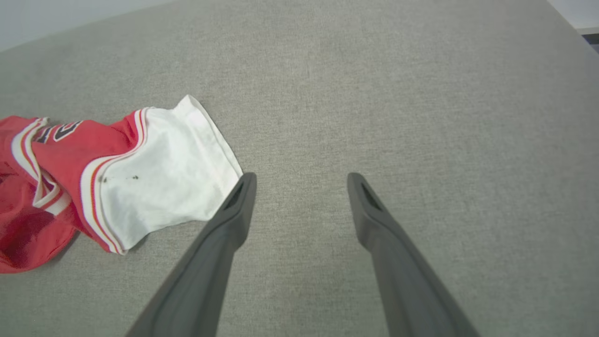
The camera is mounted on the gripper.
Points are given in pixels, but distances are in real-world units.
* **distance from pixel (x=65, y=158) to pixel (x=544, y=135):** 39.6cm.
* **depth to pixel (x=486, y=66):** 21.3cm.
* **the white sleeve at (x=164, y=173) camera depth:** 19.3cm.
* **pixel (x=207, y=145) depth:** 20.4cm.
